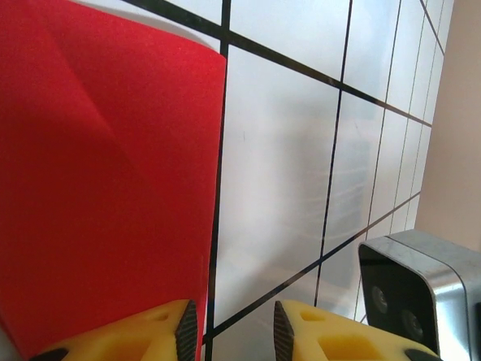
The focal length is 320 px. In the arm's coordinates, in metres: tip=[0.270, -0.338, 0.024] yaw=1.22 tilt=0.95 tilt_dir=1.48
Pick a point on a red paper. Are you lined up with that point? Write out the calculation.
Red paper: at (97, 105)
Where the gripper would land if lowered straight down: (199, 298)
Error right in the picture ≈ -0.029 m
Error up in the picture ≈ 0.058 m
Picture right, in the arm's axes = (cos(yaw), sin(yaw)) = (cos(1.22), sin(1.22)) = (0.344, 0.939)
Picture up, in the arm's axes = (-sin(yaw), cos(yaw)) = (-0.939, 0.344)
Move = error right * picture right + error up * picture up = -0.029 * (0.344, 0.939) + 0.058 * (-0.939, 0.344) = (-0.064, -0.007) m
Goal = tip + move = (0.270, -0.338) + (-0.064, -0.007) = (0.206, -0.345) m
Length of the move = sqrt((-0.064)^2 + (-0.007)^2) = 0.064 m
Lined up (within 0.02 m)? 0.064 >= 0.02, so no
